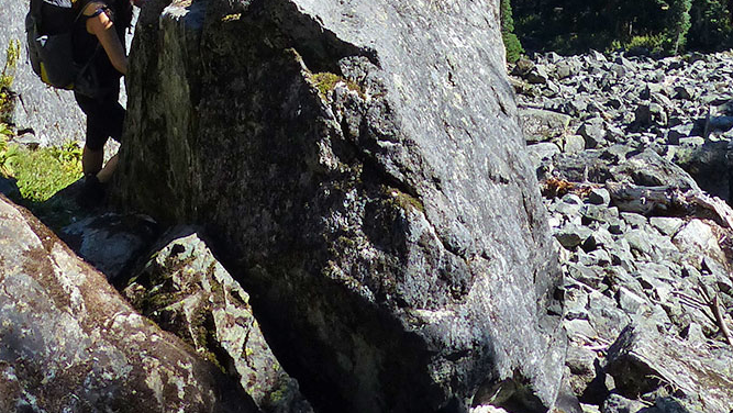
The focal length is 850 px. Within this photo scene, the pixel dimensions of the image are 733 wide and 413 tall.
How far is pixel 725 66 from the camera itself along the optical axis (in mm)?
42636

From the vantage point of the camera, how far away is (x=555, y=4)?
70295 millimetres

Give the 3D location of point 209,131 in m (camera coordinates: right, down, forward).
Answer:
(-0.96, -0.46, 5.12)

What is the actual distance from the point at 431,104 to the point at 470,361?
1518 mm

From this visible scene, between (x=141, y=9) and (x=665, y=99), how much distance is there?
26.7 meters

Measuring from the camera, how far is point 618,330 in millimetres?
9770

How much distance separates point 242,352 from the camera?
4632mm

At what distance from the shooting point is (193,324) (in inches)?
183

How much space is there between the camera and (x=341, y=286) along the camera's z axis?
4.53 meters

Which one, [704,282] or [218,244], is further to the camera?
[704,282]

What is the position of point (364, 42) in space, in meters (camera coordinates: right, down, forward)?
(-0.02, -0.93, 4.83)

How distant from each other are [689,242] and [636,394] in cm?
532

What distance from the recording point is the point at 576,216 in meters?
13.3

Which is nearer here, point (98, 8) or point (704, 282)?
point (98, 8)

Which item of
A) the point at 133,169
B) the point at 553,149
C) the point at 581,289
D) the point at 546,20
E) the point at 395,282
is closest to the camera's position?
the point at 395,282

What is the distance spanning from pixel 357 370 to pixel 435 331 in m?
0.51

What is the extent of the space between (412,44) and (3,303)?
2816mm

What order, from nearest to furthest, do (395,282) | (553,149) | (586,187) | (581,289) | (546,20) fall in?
(395,282) → (581,289) → (586,187) → (553,149) → (546,20)

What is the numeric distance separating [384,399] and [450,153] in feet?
4.76

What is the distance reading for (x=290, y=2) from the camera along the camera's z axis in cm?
480

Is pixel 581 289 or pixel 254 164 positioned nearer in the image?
pixel 254 164

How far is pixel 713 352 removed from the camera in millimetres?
9829

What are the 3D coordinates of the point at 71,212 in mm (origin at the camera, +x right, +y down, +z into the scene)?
(-2246, 47, 6337)
